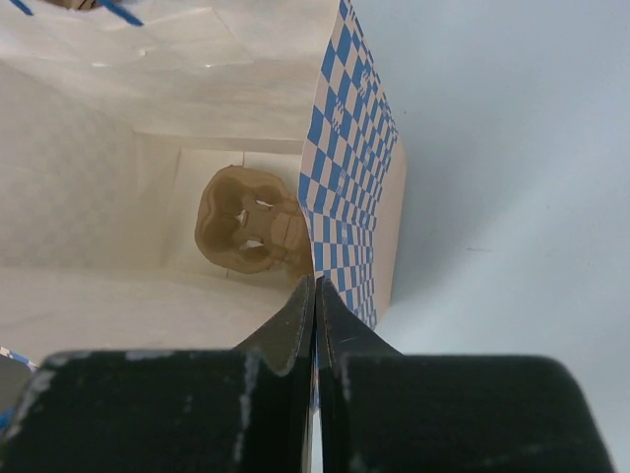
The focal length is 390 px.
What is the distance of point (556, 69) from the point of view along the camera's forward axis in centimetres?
38.1

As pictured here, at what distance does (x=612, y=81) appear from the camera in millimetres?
368

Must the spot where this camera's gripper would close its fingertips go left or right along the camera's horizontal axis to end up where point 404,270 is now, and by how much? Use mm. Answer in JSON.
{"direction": "right", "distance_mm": 91}

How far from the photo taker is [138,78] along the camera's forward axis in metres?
0.28

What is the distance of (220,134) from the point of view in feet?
1.26

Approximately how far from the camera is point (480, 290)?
377 millimetres

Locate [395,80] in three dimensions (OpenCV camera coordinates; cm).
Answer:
(8.6, -16.6, 41.9)

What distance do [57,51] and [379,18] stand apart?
0.32 m

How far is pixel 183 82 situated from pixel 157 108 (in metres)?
0.07

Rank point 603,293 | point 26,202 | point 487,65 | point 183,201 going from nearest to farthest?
point 26,202 → point 603,293 → point 487,65 → point 183,201

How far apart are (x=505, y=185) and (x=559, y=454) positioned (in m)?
0.40

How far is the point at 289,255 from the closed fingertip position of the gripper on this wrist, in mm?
218

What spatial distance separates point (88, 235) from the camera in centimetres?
36.7

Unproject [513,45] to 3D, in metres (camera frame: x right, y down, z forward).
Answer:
(0.203, -0.193, 0.394)

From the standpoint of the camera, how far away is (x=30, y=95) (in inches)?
11.93

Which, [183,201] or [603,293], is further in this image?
[183,201]

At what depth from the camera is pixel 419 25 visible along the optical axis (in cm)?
41.9

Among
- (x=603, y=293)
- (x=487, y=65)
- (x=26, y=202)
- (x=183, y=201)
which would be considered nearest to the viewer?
(x=26, y=202)

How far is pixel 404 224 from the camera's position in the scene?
15.79 inches

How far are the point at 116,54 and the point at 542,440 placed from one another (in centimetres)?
30.3

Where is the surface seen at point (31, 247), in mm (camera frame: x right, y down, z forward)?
(-240, 13, 322)

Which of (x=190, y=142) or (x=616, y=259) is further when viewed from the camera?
(x=190, y=142)

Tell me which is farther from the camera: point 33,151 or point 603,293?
point 603,293

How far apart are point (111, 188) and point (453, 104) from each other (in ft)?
1.18

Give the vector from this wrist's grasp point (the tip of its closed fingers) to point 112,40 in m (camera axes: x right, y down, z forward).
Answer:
(-0.126, -0.136, 0.090)

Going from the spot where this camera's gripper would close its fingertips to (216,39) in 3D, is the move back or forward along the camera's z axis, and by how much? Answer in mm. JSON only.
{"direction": "forward", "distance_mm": 73}

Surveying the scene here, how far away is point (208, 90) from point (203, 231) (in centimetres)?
13.3
